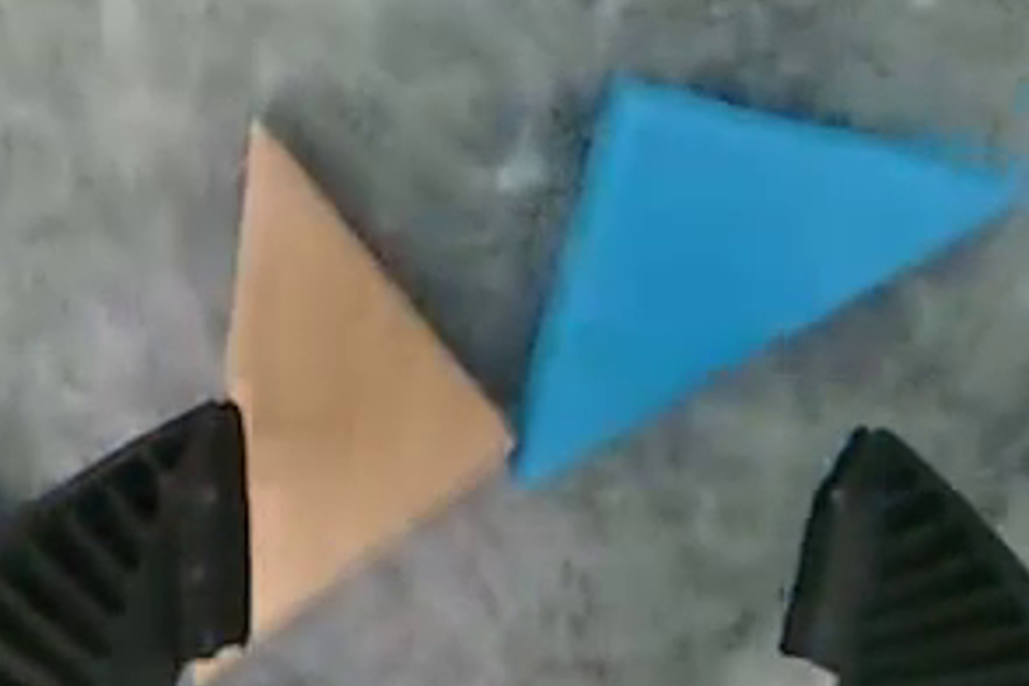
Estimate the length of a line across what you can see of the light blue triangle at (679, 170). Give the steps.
Real size ≈ 2.6 cm
Edges: (625, 77), (776, 338)
Size in pixels = √((776 - 625)² + (338 - 77)²) = 302 px
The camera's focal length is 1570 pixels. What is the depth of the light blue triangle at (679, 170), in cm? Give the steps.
Depth = focal length × real size / size in pixels = 1570 × 2.6 / 302 = 13.5 cm
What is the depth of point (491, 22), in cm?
13.3
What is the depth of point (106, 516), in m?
0.11
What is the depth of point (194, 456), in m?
0.12
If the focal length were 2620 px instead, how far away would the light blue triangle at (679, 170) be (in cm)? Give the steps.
Depth = focal length × real size / size in pixels = 2620 × 2.6 / 302 = 22.6 cm
